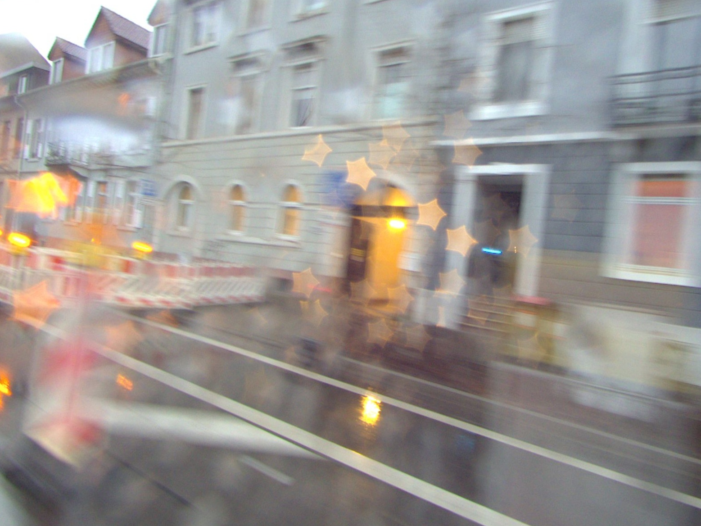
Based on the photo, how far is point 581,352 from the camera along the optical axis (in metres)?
6.00

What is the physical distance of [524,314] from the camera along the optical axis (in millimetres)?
9249

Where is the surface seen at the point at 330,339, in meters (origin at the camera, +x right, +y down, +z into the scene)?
(-0.33, 1.24, 7.51)

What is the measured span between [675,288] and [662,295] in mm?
244

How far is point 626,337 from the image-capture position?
5656 millimetres

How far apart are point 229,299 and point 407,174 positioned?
560 cm

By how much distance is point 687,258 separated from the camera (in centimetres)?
836

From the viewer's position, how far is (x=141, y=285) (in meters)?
3.03

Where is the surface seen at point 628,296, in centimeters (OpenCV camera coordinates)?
(569, 65, 872)

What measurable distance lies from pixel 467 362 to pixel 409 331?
1.07 meters

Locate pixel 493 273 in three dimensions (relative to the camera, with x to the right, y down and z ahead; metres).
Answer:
(3.89, 0.26, 11.83)

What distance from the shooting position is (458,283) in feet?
36.0

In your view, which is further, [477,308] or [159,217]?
[159,217]

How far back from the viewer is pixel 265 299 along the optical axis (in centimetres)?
1208

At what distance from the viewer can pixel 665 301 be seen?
27.3 feet

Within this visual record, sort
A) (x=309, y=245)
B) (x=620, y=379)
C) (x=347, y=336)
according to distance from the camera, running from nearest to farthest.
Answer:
1. (x=620, y=379)
2. (x=347, y=336)
3. (x=309, y=245)

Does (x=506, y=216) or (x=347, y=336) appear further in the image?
(x=506, y=216)

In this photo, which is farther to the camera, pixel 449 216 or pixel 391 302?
pixel 391 302

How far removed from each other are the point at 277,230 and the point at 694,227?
11372 mm

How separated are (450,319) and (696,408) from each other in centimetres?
598

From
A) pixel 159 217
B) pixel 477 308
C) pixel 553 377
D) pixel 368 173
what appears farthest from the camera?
pixel 159 217

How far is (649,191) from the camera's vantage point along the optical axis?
8.81 meters

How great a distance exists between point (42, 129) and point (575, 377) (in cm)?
3095
